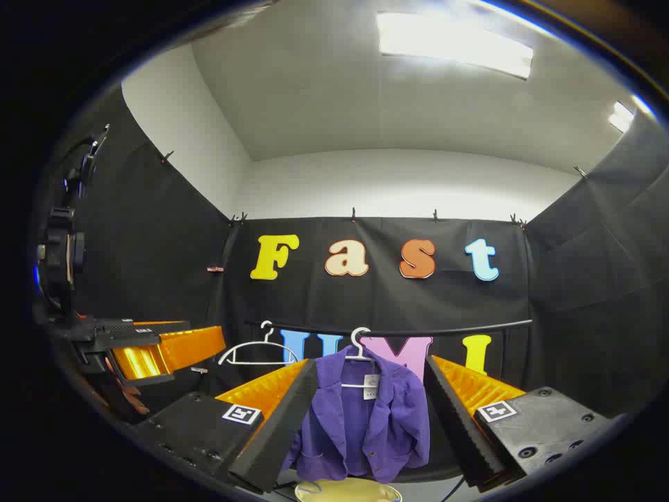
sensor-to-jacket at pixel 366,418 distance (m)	0.4
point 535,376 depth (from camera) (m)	0.6
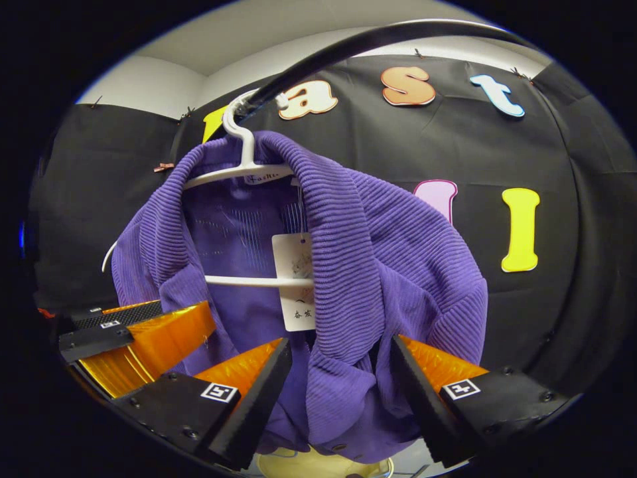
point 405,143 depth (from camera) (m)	0.5
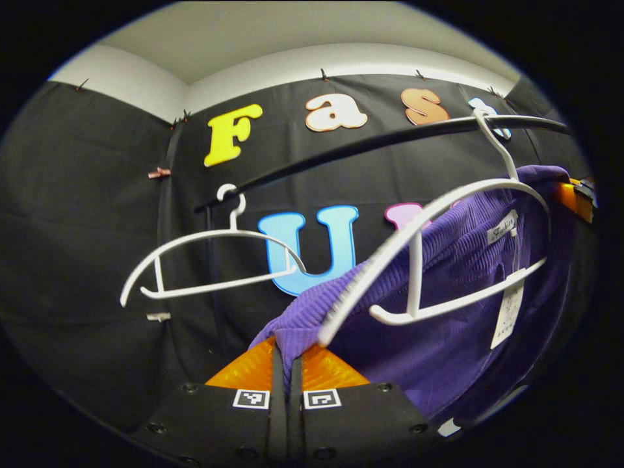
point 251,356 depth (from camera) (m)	0.1
